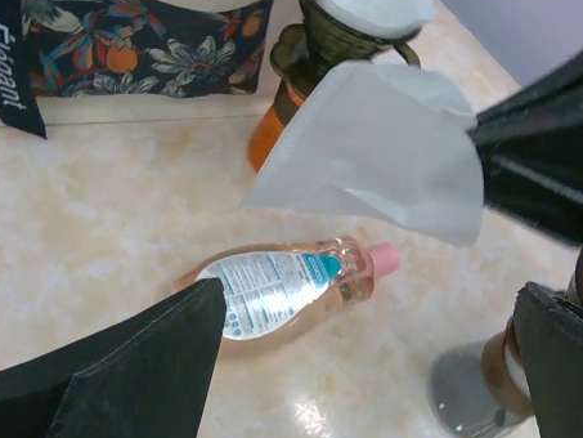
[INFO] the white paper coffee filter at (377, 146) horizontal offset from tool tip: right: 4 mm
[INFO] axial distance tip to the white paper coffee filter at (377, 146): 67 mm
